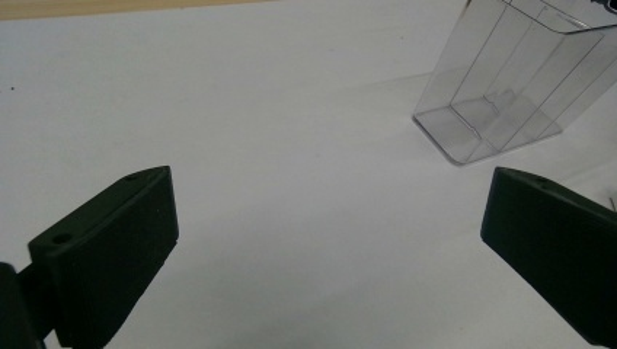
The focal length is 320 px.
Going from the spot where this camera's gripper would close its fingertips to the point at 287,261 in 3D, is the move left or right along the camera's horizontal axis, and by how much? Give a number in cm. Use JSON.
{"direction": "left", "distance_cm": 2.1}

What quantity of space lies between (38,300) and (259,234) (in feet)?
0.42

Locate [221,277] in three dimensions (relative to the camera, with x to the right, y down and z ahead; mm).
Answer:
(-44, 52, 161)

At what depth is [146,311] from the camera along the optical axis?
0.15 meters

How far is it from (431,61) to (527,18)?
0.16m

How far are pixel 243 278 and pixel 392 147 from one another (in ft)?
0.46

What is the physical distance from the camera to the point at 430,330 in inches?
6.19

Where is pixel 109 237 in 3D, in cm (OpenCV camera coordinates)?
(-4.0, 1.3, 6.3)

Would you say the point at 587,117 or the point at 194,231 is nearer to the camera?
the point at 194,231

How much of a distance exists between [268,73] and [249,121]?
0.06m

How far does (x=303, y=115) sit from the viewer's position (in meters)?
0.24

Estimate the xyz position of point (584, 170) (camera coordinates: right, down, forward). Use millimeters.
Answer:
(215, -3, 244)

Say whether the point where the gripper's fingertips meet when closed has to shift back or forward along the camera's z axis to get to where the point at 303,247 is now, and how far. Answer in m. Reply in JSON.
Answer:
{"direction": "forward", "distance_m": 0.065}

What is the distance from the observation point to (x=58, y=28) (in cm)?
27.6

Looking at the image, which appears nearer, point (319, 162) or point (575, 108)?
point (319, 162)

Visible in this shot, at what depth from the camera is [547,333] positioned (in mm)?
163

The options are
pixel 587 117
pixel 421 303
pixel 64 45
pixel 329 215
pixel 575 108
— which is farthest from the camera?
pixel 587 117

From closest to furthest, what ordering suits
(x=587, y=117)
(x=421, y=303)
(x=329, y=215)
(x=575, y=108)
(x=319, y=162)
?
(x=421, y=303) < (x=329, y=215) < (x=319, y=162) < (x=575, y=108) < (x=587, y=117)

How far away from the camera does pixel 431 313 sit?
6.40 inches

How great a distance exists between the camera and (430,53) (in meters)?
0.33

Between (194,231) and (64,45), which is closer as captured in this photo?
(194,231)

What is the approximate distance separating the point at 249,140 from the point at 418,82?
0.17m

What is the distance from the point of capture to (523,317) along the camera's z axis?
0.545 feet

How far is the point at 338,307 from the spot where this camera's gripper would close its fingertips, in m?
0.08

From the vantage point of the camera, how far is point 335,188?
0.20 metres

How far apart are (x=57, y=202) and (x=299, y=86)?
18.4 cm

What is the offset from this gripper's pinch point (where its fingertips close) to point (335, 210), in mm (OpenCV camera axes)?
(7, 20, 83)
